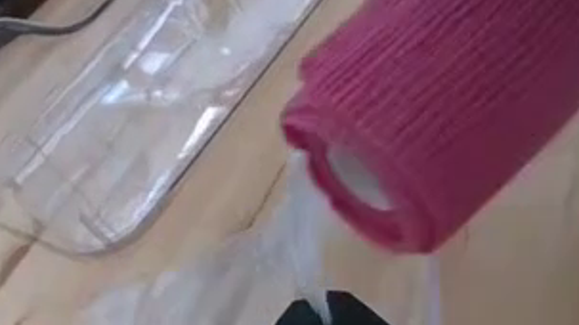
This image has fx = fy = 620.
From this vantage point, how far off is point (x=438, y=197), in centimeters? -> around 11.0 centimeters
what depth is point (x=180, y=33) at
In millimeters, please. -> around 388 millimeters
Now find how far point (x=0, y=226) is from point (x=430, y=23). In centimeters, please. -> around 26.9 centimeters
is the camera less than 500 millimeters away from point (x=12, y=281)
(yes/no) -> yes
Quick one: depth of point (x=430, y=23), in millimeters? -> around 114 millimeters
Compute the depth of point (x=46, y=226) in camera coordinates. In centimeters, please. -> around 29.4 centimeters
